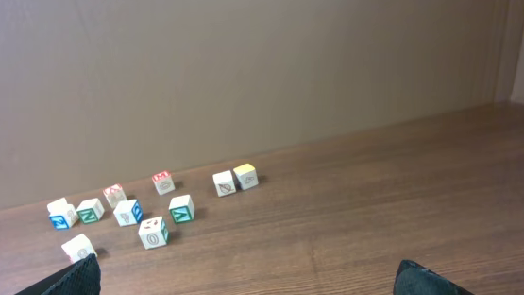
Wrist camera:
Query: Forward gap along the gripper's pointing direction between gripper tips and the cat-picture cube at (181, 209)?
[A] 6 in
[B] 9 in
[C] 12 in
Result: C
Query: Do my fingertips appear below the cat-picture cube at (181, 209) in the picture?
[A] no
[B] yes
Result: B
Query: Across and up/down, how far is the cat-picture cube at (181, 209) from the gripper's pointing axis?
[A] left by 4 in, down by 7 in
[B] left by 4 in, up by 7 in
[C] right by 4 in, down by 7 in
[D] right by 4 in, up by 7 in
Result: A
